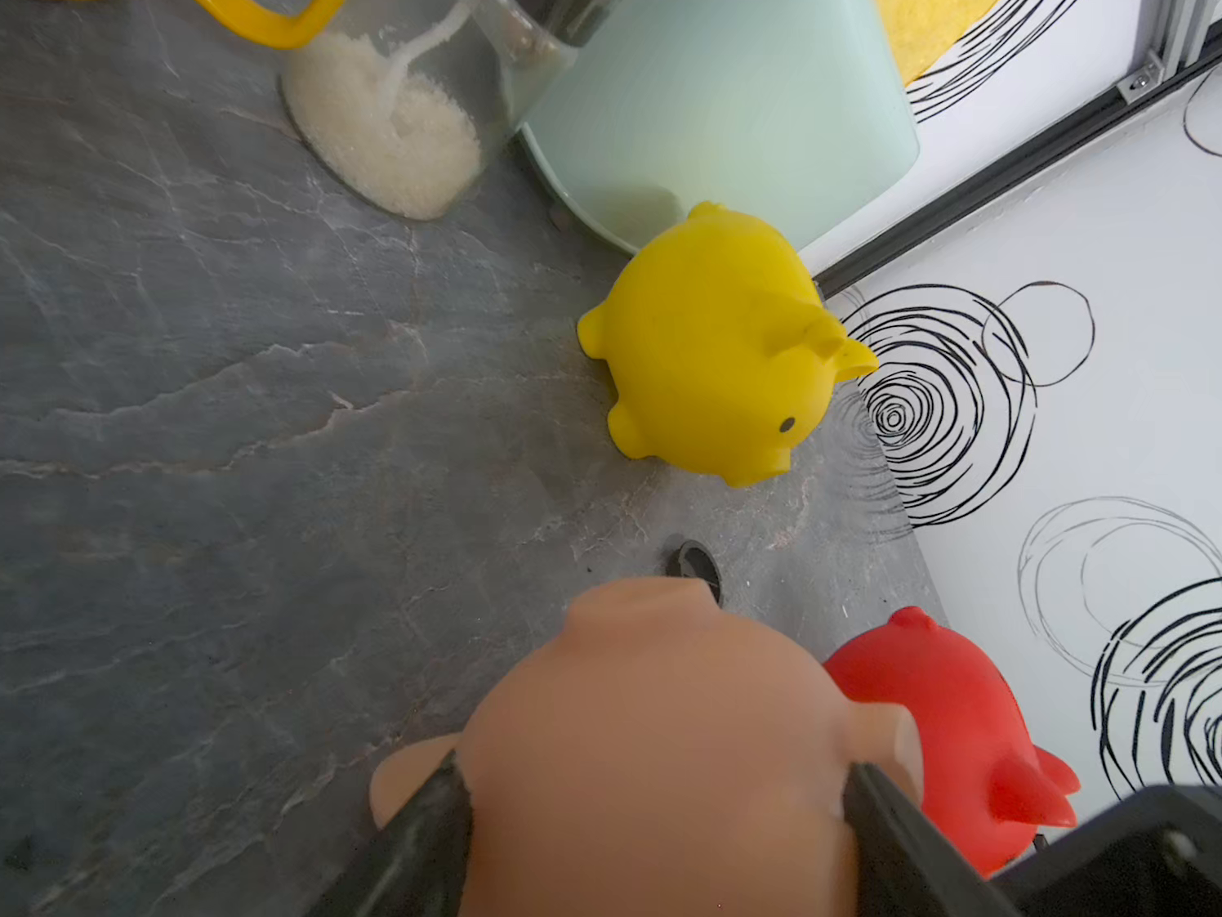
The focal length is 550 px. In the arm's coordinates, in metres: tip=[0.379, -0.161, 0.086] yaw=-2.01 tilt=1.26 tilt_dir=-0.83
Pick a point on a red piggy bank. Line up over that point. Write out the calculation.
Red piggy bank: at (998, 785)
Where the gripper would land: (654, 782)
Gap right in the picture: about 0.224 m
Gap up in the picture: about 0.019 m
Picture right, in the arm's axes = (cos(yaw), sin(yaw)) = (cos(-2.01), sin(-2.01)) = (-0.425, -0.905)
Picture up, in the arm's axes = (-sin(yaw), cos(yaw)) = (0.905, -0.425)
Move = gap right * picture right + gap up * picture up = 0.224 * (-0.425, -0.905) + 0.019 * (0.905, -0.425) = (-0.078, -0.211) m
Goal = tip + move = (0.379, -0.161) + (-0.078, -0.211) = (0.301, -0.372) m
Distance to move = sqrt((-0.078)^2 + (-0.211)^2) = 0.225 m
Lined up already (within 0.02 m)? 0.225 >= 0.02, so no
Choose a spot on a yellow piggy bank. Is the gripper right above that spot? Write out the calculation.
Yellow piggy bank: at (715, 335)
Where the gripper would land: (654, 782)
Gap right in the picture: about 0.052 m
Gap up in the picture: about 0.157 m
Picture right, in the arm's axes = (cos(yaw), sin(yaw)) = (cos(-2.01), sin(-2.01)) = (-0.425, -0.905)
Picture up, in the arm's axes = (-sin(yaw), cos(yaw)) = (0.905, -0.425)
Move = gap right * picture right + gap up * picture up = 0.052 * (-0.425, -0.905) + 0.157 * (0.905, -0.425) = (0.120, -0.114) m
Goal = tip + move = (0.379, -0.161) + (0.120, -0.114) = (0.499, -0.275) m
Distance to move = sqrt(0.120^2 + (-0.114)^2) = 0.166 m
Lined up (within 0.02 m)? 0.166 >= 0.02, so no
